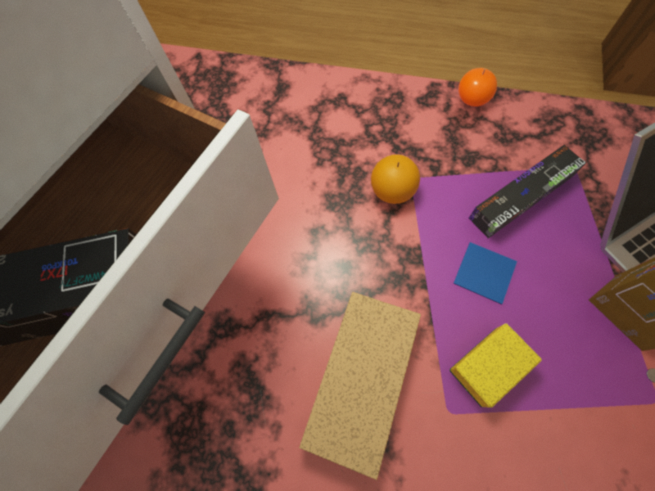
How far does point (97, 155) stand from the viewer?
48.1cm

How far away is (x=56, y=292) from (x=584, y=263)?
0.67 m

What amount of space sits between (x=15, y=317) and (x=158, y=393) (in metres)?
0.25

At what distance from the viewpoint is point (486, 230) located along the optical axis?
58.3cm

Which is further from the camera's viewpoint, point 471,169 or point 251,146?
point 471,169

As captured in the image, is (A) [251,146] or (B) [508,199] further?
(B) [508,199]

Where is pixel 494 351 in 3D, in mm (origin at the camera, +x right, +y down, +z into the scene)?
(216, 138, 492)

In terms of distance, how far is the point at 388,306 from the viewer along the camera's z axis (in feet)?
1.72

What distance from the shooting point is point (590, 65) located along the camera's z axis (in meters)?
1.59

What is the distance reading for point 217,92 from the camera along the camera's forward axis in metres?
0.74

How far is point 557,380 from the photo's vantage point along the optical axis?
0.51m

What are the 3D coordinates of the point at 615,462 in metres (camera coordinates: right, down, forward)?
(0.358, 0.270, 0.472)

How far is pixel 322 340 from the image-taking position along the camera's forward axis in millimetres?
549

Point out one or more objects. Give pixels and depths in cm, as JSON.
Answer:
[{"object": "tile", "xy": [485, 272], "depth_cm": 56.9}, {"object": "box", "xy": [362, 385], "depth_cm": 48.6}, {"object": "sponge", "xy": [495, 366], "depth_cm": 48.5}]

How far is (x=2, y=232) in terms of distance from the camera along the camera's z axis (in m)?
0.44

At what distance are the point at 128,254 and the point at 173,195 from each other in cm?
5.4

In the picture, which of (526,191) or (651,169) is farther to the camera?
(526,191)
